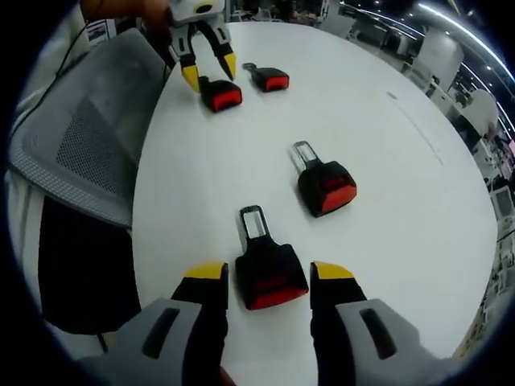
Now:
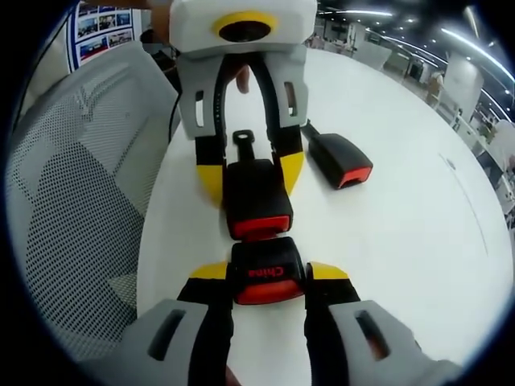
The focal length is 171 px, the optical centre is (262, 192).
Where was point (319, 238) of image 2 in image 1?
[251, 112]
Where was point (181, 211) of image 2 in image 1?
[174, 113]
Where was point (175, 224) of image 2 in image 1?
[171, 118]
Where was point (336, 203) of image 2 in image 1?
[264, 100]
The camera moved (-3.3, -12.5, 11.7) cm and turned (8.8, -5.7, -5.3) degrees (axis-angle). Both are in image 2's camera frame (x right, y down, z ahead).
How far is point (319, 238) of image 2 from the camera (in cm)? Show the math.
In image 1: (251, 112)
Lens distortion: too large to triangulate
Depth: about 14.1 cm
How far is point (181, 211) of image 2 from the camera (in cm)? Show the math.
In image 1: (174, 113)
Lens distortion: too large to triangulate
Depth: about 15.0 cm
